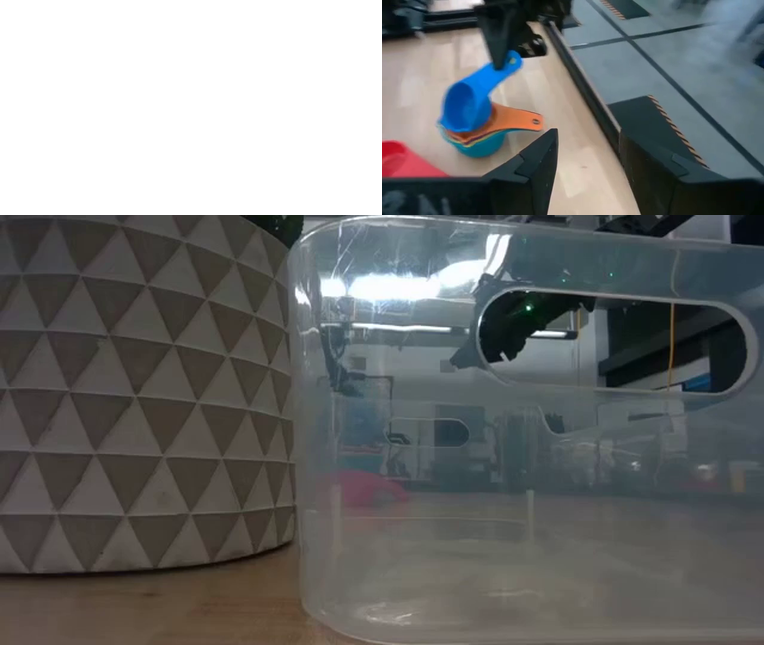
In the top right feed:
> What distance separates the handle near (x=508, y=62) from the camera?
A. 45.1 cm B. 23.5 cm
B.
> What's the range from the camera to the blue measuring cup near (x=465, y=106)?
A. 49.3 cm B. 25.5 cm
B.
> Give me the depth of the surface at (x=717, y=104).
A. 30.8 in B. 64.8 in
B.
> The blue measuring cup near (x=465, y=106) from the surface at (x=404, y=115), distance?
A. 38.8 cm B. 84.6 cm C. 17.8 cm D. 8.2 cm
C.
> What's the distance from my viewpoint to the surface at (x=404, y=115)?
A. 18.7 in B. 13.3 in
B.
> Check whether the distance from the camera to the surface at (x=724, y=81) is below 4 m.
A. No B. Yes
B.
